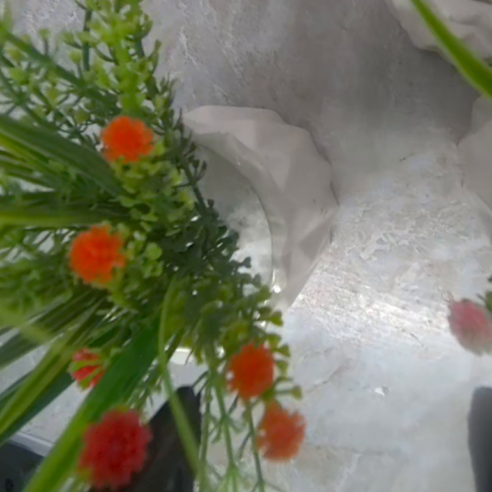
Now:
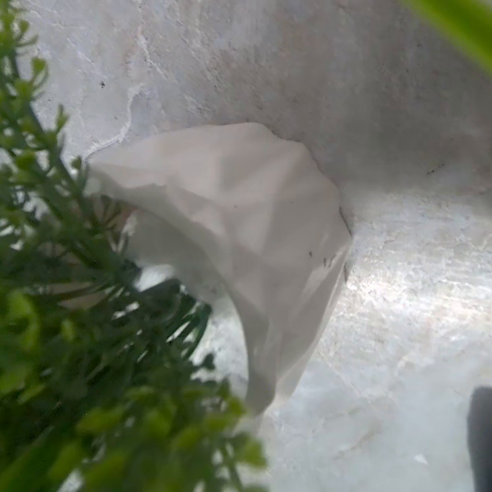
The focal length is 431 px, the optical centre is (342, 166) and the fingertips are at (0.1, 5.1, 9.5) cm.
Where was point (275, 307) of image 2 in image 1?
[291, 226]
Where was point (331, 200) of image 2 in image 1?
[326, 173]
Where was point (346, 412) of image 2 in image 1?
[322, 351]
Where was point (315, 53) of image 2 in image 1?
[322, 61]
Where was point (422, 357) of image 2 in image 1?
[386, 305]
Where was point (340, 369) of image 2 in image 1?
[320, 314]
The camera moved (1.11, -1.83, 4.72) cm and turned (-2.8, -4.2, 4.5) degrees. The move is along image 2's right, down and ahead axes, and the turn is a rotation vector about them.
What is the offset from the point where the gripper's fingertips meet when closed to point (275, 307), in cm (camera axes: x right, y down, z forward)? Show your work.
Same point in image 1: (291, 226)
Lens distortion: small
With the camera's turn undone = (291, 226) rotated by (2.8, 4.2, -4.5) degrees = (327, 207)
Disparity in y = 207 - 307 = -100 px
Pixels from centre = 207 - 166 = 41 px
Depth = (focal length * move down - pixels from centre * move ahead) / disparity = (431 * (-1.83) - 41 * 4.72) / (-100) = (-788.73 - 193.52) / (-100) = -982.25 / (-100) = 9.8 cm
Right of the camera ≈ -1.5 cm
Down from the camera ≈ 3.0 cm
Offset = (right, down, depth) - fingertips = (-1.5, 3.0, 9.8) - (0.1, 5.1, 9.5) = (-1.6, -2.1, 0.3) cm
If I closed now, would that point be between the fingertips? maybe
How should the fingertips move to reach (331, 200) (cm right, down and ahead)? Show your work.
Same point in image 1: (326, 173)
Lens distortion: small
With the camera's turn undone = (326, 173) rotated by (2.8, 4.2, -4.5) degrees = (357, 152)
Disparity in y = 152 - 200 = -48 px
Pixels from centre = 152 - 166 = -14 px
Depth = (focal length * move down - pixels from centre * move ahead) / disparity = (431 * (-1.83) - (-14) * 4.72) / (-48) = (-788.73 - (-66.08)) / (-48) = -722.65 / (-48) = 15.1 cm
Right of the camera = (x - centre x) * depth / focal length = (331 - 342) * 15.1 / 431 = -0.4 cm
Down from the camera = (y - centre y) * depth / focal length = (200 - 166) * 15.1 / 431 = 1.2 cm
Offset = (right, down, depth) - fingertips = (-0.4, 1.2, 15.1) - (0.1, 5.1, 9.5) = (-0.5, -3.9, 5.6) cm
If I closed now, would that point be between the fingertips? no
